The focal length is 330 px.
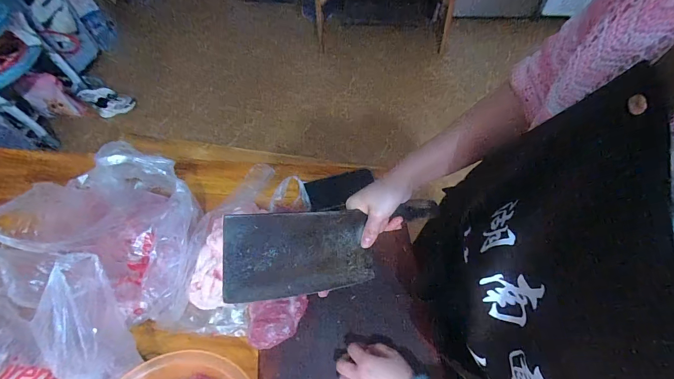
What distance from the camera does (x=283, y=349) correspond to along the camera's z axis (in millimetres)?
504

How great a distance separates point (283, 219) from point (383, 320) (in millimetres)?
263

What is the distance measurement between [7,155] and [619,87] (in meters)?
1.038

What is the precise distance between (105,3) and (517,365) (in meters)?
2.482

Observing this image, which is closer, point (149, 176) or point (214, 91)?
point (149, 176)

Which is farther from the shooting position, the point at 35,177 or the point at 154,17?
the point at 154,17

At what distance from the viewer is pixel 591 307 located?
0.230 m

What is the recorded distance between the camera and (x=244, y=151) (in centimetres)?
108.9

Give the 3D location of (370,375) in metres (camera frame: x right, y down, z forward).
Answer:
(0.044, 0.244, 0.428)

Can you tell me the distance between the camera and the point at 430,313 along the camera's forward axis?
0.438 meters

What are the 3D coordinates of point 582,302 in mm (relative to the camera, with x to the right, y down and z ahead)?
(178, 82, 237)

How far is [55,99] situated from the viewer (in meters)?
1.569

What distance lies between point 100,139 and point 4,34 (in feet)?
1.869

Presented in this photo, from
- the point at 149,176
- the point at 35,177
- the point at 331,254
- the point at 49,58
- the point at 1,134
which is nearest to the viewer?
the point at 331,254

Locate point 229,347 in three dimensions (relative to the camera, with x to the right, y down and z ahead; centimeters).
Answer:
(-17.4, 25.7, 52.8)

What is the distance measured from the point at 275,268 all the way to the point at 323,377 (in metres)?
0.215

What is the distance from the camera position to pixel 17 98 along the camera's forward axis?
142.7cm

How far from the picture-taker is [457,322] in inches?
14.84

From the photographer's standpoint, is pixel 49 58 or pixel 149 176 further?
pixel 49 58

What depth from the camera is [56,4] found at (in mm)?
1568

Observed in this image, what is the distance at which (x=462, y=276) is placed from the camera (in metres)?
0.372

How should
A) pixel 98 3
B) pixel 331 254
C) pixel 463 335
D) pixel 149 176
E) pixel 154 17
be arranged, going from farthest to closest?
pixel 154 17, pixel 98 3, pixel 149 176, pixel 331 254, pixel 463 335

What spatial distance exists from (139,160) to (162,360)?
291 millimetres
